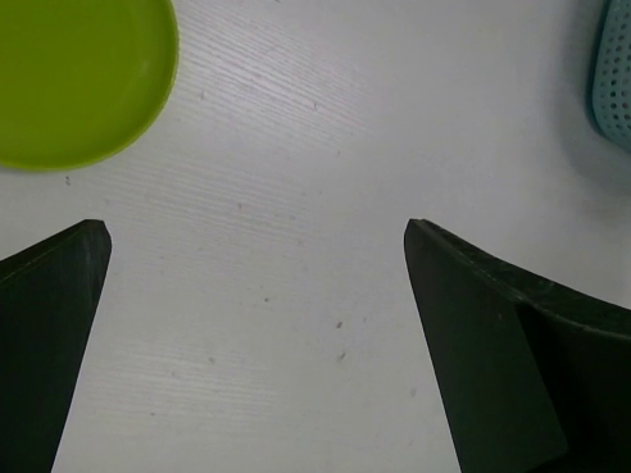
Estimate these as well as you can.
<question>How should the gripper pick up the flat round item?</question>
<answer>Pinch it gently by the rim.</answer>
<question>Would the gripper have to move left or right to meet the lime green plate located at (27,27)?</question>
<answer>Left</answer>
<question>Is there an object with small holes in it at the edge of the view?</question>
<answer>Yes, a perforated object is partly visible at the right edge.</answer>
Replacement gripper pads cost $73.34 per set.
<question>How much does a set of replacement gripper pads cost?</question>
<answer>$73.34 per set</answer>
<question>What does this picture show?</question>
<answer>A wrist camera view of two dark gripper fingers over a pale, speckled surface, with part of a lime green plate at the upper left and part of a teal perforated object at the upper right.</answer>
